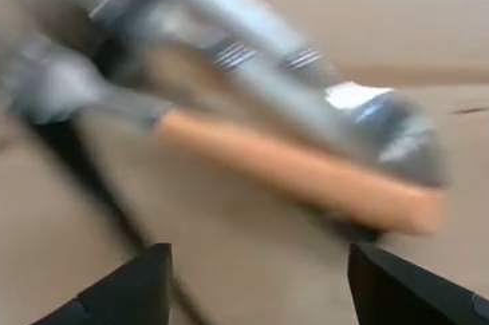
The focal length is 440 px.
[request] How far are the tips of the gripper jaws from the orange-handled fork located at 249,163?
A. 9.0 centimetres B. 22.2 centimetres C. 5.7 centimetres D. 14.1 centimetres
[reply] C
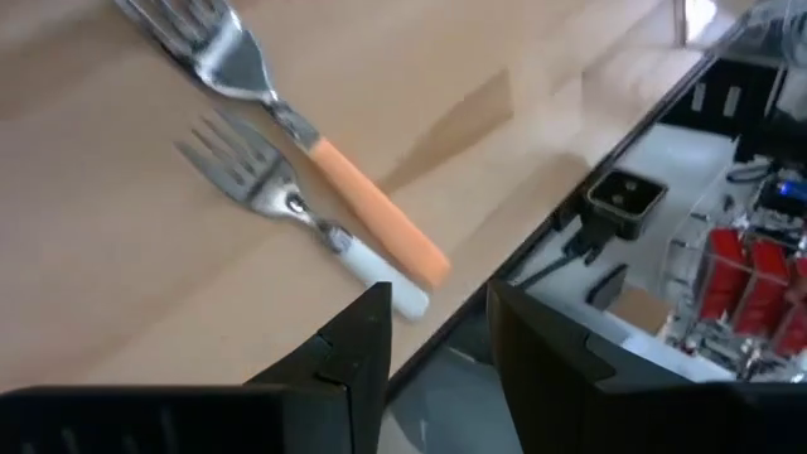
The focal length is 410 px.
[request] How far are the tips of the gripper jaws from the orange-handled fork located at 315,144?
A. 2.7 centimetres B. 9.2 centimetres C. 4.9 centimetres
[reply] B
